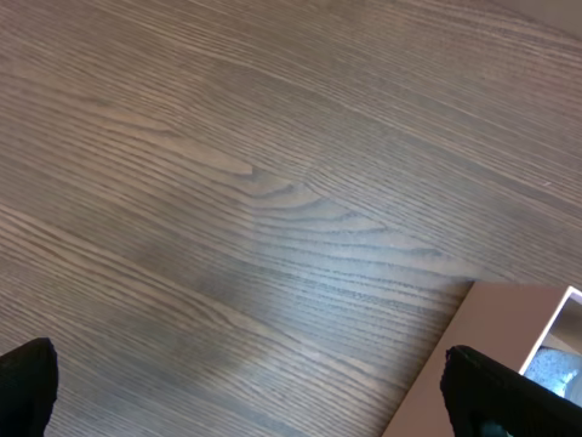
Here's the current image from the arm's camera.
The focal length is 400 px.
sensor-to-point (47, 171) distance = 13.1 inches
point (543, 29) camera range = 16.3 inches
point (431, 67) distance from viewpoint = 15.5 inches
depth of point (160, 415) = 12.6 inches
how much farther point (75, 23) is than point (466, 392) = 10.4 inches
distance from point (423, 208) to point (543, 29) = 8.8 inches
